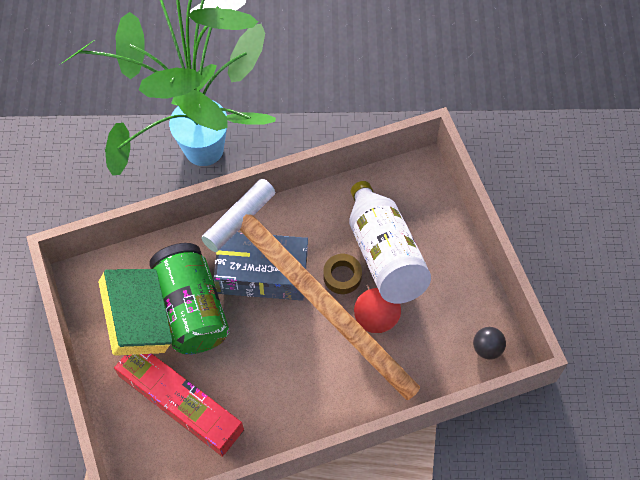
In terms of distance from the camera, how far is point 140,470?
4.380ft

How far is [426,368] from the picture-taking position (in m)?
1.39

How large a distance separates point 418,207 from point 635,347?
1.148 feet

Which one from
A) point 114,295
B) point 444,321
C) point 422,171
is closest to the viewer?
point 114,295

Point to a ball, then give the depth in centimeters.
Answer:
(489, 343), 136.1 centimeters

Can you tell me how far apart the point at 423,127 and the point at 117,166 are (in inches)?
16.92

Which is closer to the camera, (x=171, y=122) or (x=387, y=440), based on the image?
(x=387, y=440)

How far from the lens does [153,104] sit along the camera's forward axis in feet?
7.92

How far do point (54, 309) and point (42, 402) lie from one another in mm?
129

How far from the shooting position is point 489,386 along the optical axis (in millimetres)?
1304

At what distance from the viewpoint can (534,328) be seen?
1.36 meters

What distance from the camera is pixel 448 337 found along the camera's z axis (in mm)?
1408

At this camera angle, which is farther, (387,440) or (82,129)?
(82,129)

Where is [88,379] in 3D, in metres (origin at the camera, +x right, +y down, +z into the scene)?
(-0.304, 0.183, 1.387)

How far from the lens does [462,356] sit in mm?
1397

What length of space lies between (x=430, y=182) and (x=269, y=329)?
0.32m

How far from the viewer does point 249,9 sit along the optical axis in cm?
252.6

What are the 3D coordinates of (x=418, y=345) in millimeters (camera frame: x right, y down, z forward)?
(131, 140, 1404)
